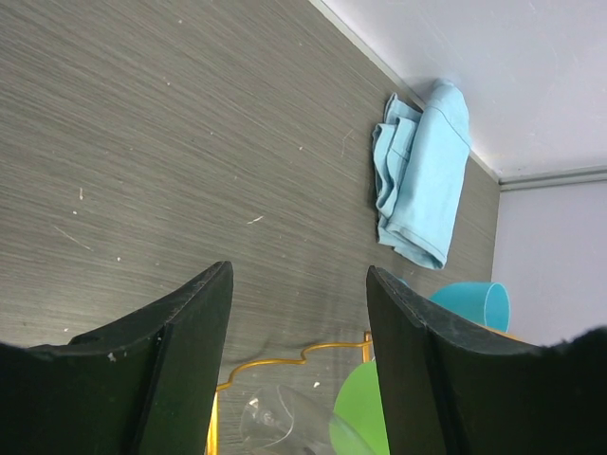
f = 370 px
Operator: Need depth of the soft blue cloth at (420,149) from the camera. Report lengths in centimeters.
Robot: Roughly 61 cm from the viewpoint.
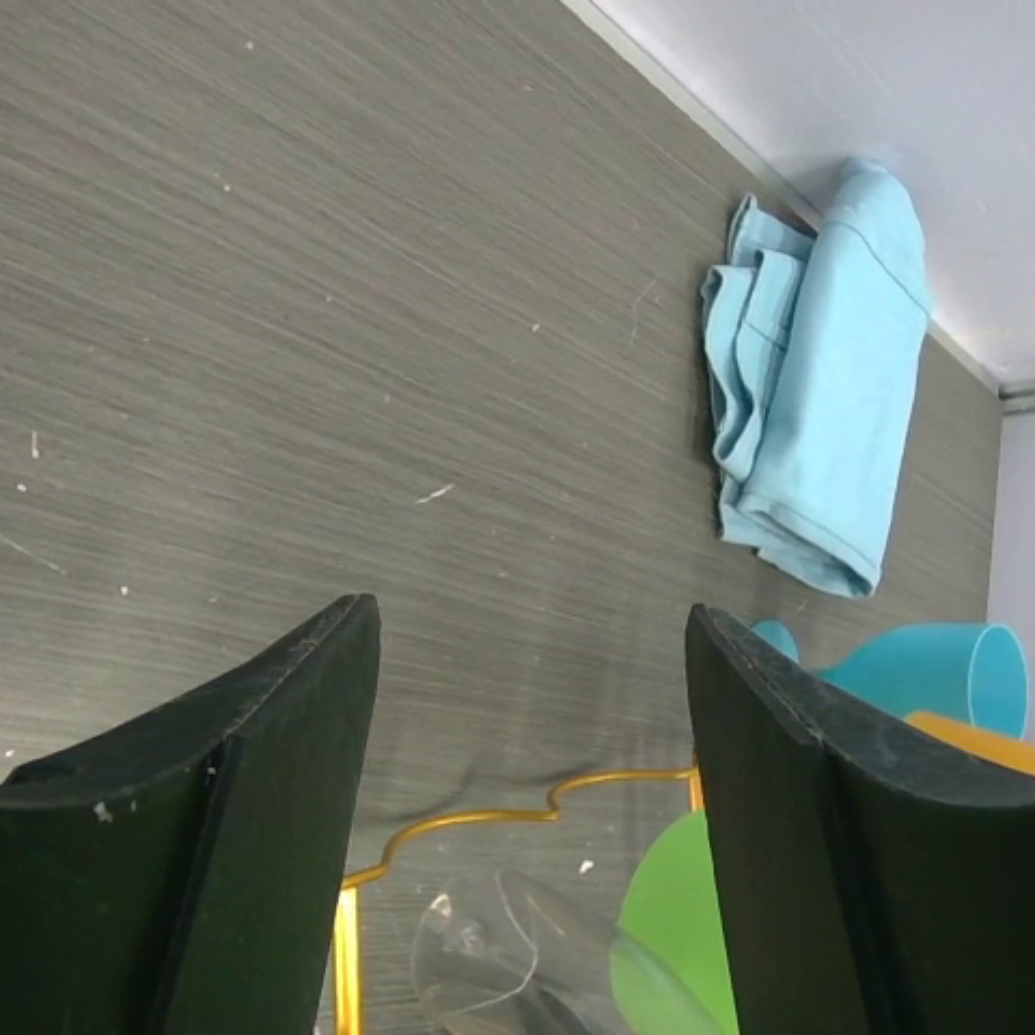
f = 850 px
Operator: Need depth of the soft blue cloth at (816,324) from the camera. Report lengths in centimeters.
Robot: Roughly 60 cm from the viewpoint.
